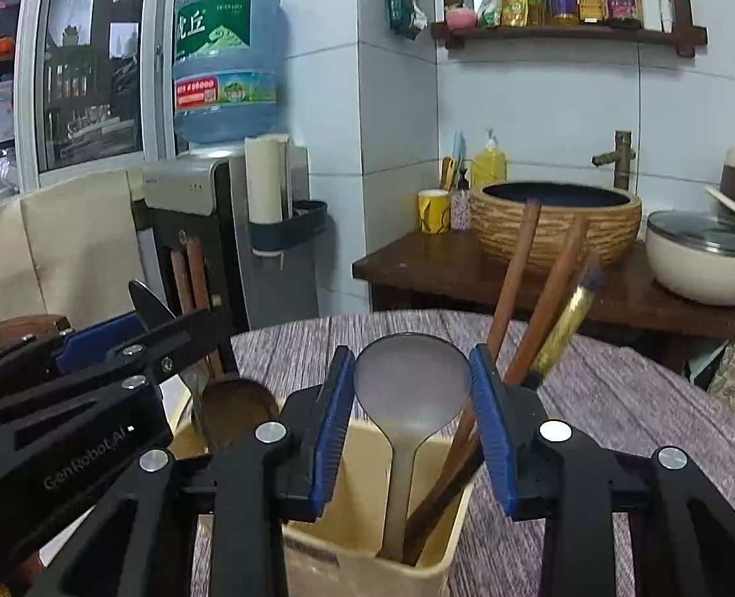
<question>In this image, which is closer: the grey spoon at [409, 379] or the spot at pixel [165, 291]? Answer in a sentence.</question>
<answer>Of the grey spoon at [409, 379] and the spot at pixel [165, 291], the lower depth value goes to the grey spoon at [409, 379].</answer>
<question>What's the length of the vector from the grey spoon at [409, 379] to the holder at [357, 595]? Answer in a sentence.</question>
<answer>The distance from the grey spoon at [409, 379] to the holder at [357, 595] is 119mm.</answer>
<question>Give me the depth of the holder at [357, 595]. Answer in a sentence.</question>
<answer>The holder at [357, 595] sits 147mm from the camera.</answer>
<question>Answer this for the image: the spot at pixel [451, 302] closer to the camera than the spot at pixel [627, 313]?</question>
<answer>No</answer>
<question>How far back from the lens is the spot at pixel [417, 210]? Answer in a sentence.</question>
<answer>The camera is separated from the spot at pixel [417, 210] by 1073mm.</answer>
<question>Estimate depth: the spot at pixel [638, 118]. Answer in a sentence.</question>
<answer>The depth of the spot at pixel [638, 118] is 775mm.</answer>
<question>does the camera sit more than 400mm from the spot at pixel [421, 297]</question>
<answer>Yes</answer>
